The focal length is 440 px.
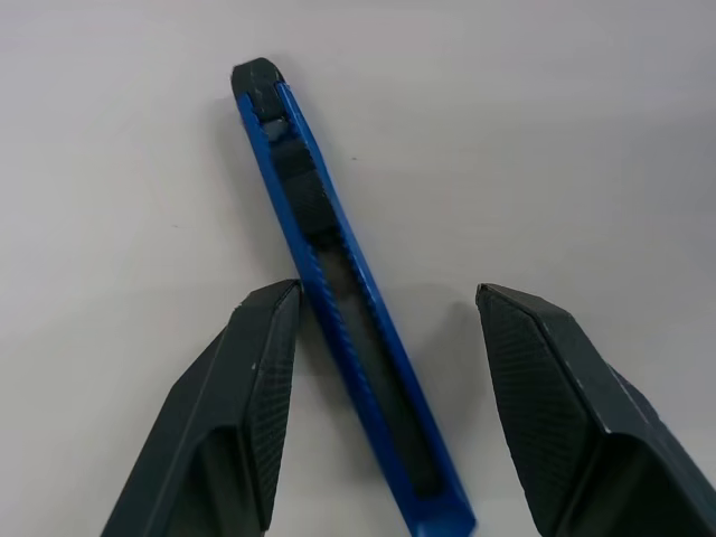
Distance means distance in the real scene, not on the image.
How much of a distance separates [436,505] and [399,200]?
6.9 cm

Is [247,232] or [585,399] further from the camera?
[247,232]

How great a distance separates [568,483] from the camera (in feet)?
0.207

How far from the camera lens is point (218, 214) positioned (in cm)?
11.1

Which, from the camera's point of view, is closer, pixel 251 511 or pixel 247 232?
pixel 251 511

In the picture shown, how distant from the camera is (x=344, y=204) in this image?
11.1 cm

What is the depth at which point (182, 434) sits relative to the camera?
0.059 m

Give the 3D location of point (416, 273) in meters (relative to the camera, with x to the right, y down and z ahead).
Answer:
(0.014, 0.001, 0.106)

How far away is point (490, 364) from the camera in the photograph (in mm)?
95

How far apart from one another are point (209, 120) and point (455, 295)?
0.080 meters

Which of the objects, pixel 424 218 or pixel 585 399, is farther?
pixel 424 218

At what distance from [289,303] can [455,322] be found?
0.130ft

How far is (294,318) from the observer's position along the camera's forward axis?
0.094 meters

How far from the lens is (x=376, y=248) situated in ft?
0.354

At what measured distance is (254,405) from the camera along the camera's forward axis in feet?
0.209

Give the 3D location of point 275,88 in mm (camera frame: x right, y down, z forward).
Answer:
(-21, -46, 111)

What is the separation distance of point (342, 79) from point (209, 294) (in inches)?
2.63

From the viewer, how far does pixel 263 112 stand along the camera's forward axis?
11.0 cm

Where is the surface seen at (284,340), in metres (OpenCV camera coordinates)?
(-0.014, 0.013, 0.083)

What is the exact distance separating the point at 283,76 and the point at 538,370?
0.098 metres
